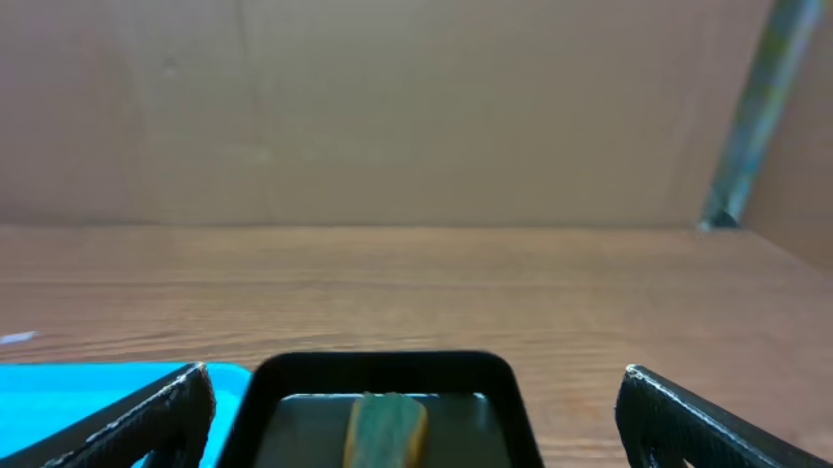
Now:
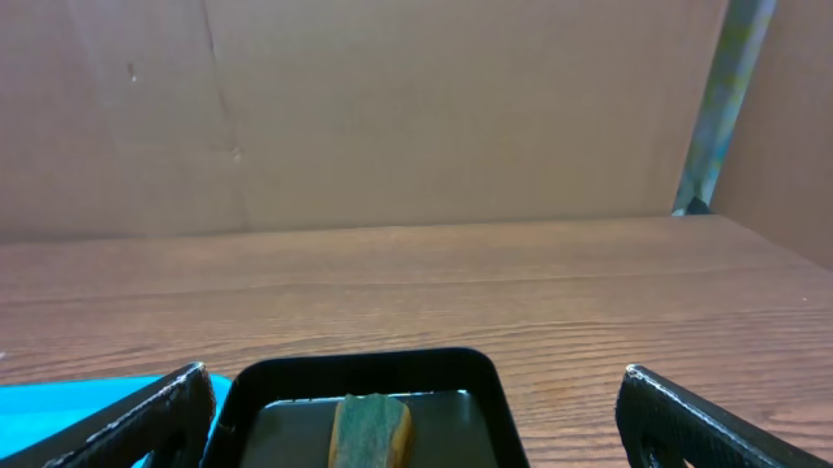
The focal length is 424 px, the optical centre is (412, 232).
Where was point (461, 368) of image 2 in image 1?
[479, 372]
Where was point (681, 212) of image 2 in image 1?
[705, 225]
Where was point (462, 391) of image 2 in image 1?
[479, 395]
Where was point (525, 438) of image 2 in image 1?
[541, 446]
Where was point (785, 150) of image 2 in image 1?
[820, 167]
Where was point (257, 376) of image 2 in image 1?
[275, 369]
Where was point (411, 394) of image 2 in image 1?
[428, 395]
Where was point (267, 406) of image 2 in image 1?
[284, 398]
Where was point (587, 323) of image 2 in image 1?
[606, 333]
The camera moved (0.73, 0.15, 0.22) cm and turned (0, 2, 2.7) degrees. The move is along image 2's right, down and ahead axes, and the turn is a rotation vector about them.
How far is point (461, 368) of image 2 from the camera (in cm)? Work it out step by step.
In image 1: (479, 372)
Lens distortion: small
Corrected for the turn = (479, 372) rotated by (0, -2, -2.7) degrees = (470, 368)
Shift in x = 470 - 461 = 9 px, too small to triangulate
Depth: about 32.2 cm
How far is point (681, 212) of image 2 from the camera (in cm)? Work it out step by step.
In image 1: (705, 225)
Lens distortion: small
Corrected for the turn = (705, 225) rotated by (0, -2, -2.7) degrees = (683, 212)
Shift in x = 683 - 681 = 2 px, too small to triangulate
Depth: about 68.5 cm
